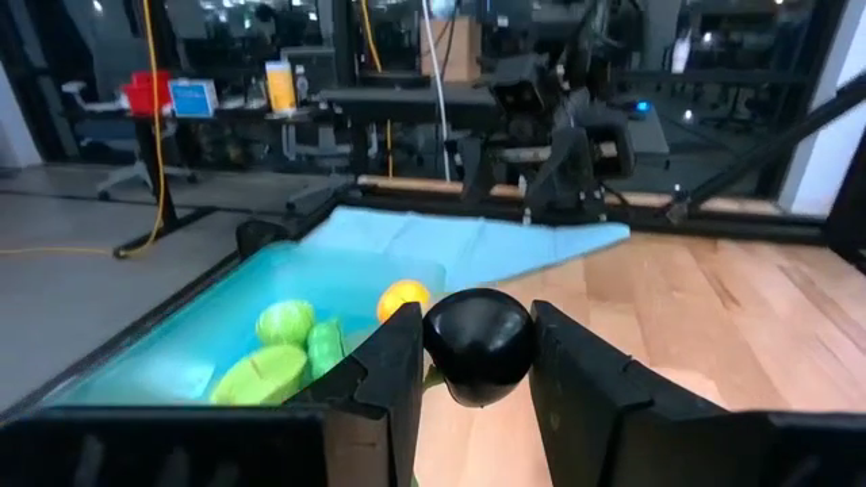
estimated width of the small dark round fruit seen at x=479, y=329: 2.2 cm
the small dark round fruit seen at x=479, y=329 depth estimate: 8.9 cm
